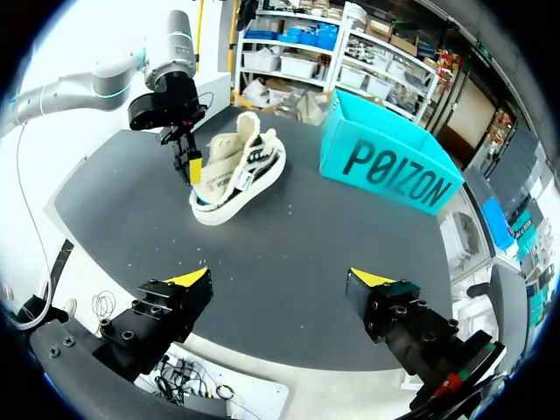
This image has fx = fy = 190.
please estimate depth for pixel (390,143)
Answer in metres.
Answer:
0.322 metres, roughly.
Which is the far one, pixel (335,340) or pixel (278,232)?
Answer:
Probably pixel (278,232).
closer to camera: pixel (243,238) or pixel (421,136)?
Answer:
Pixel (243,238).
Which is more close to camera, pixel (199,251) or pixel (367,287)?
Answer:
Should be pixel (367,287).
